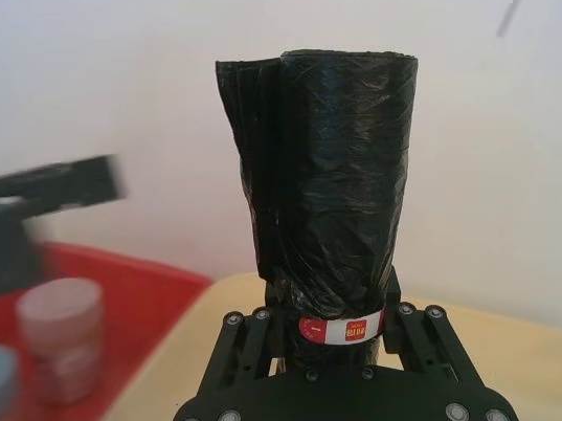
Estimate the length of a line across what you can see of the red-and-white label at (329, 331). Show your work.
Actual span ≈ 2.7 cm
Endpoints: (301, 334), (381, 326)
Span in the image = √((381 - 301)² + (334 - 326)²) = 80 px
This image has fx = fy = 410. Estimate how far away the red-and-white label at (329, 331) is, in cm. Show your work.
Distance from the camera = focal length · actual span / span in the image = 410 · 2.7 / 80 = 13.8 cm
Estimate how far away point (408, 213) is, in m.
0.399
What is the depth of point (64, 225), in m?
0.463
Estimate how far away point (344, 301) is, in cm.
12.7
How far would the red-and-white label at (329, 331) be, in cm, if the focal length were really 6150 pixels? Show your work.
Distance from the camera = focal length · actual span / span in the image = 6150 · 2.7 / 80 = 207.6 cm
